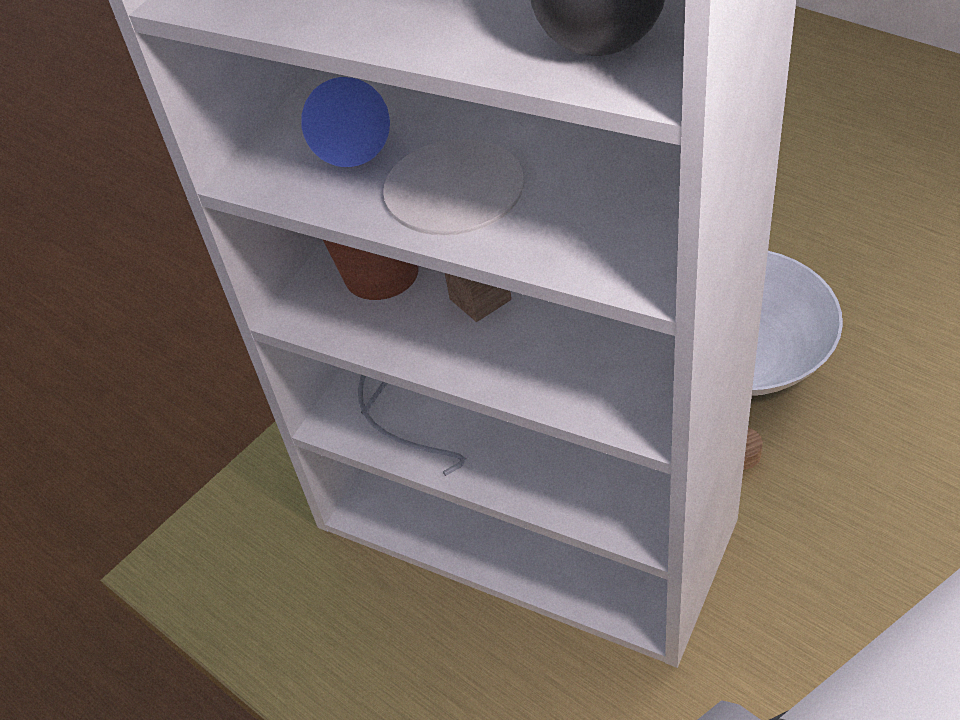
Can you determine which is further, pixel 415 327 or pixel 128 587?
pixel 128 587

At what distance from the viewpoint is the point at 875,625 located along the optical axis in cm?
91.3

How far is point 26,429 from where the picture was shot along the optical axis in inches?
94.61

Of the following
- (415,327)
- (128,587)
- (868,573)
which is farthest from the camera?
(128,587)

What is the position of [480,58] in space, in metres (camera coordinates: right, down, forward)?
(0.000, -0.153, 0.567)

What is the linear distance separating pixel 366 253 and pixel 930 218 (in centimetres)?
72.0

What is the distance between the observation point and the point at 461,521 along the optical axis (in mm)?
1012

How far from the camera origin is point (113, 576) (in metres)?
1.03

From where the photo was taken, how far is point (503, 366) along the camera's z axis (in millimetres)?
779

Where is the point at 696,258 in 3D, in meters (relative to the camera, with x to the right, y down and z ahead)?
(0.110, -0.052, 0.568)

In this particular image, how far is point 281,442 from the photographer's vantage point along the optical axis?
1110 millimetres

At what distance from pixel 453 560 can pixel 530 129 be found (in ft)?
1.36

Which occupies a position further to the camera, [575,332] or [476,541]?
[476,541]

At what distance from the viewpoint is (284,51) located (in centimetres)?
59.7

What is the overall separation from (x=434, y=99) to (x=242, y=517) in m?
0.47

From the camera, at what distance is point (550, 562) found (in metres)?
0.97

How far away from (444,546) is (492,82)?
0.54m

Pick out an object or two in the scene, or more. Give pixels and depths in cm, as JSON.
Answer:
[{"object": "ball", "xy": [345, 122], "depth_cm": 69.1}]
